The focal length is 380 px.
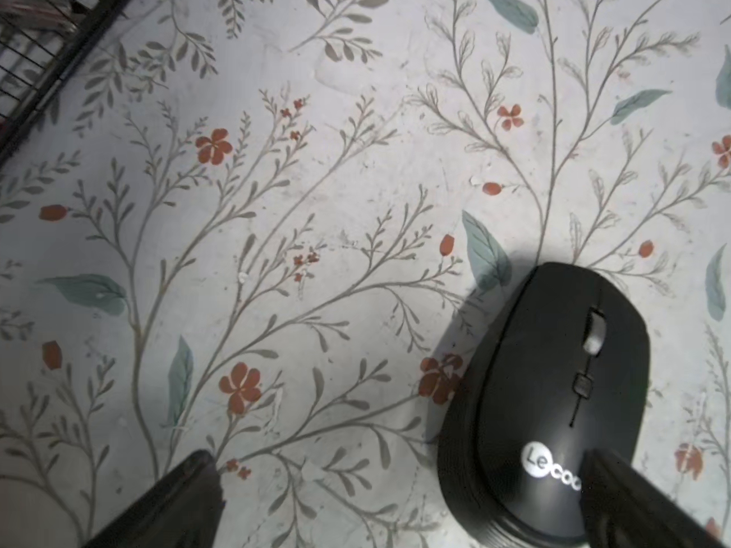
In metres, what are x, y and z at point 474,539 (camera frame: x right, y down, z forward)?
(0.041, 0.091, 0.140)

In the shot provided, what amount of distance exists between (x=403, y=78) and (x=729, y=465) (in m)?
0.200

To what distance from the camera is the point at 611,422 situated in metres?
0.119

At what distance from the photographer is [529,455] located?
4.51 inches

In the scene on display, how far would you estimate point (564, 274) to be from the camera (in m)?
0.135

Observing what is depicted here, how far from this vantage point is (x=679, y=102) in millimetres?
160

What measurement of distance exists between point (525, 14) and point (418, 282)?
12.8cm

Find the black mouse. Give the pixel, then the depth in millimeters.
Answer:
(552, 384), 119 millimeters

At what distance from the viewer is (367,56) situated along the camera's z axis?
0.161m

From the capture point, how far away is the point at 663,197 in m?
0.155

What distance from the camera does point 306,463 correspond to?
0.466ft

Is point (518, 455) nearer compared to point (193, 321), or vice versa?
point (518, 455)

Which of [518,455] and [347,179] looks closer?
[518,455]

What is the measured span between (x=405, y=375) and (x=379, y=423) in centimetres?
1.9

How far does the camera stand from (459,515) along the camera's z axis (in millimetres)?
126

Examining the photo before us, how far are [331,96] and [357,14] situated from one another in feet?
0.128

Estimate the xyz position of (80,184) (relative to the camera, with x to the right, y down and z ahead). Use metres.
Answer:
(-0.109, -0.033, 0.154)

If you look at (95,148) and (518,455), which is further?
(95,148)
